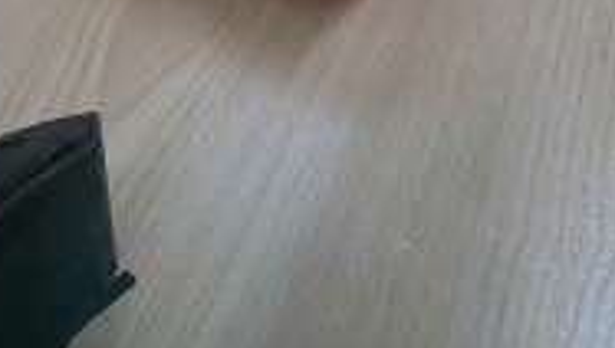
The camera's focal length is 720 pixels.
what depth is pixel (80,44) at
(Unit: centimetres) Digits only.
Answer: 15.6
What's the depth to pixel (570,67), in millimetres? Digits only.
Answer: 132
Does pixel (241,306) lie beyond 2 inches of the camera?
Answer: Yes.
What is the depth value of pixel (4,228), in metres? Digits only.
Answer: 0.074
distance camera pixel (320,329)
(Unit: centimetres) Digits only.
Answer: 11.6
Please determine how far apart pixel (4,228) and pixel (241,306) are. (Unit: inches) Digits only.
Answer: 2.1
